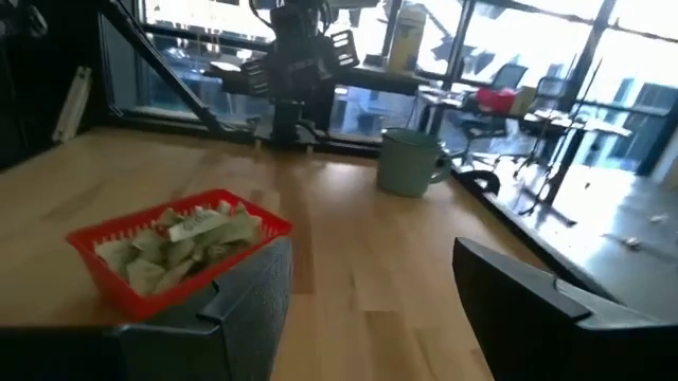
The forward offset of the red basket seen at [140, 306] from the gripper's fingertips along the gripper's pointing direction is 9.3 centimeters.
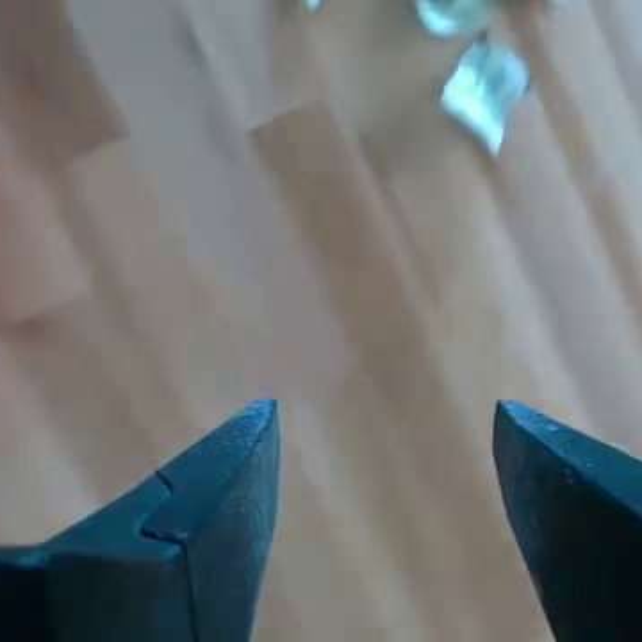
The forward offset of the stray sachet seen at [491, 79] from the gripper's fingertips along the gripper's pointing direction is 19.5 centimeters.
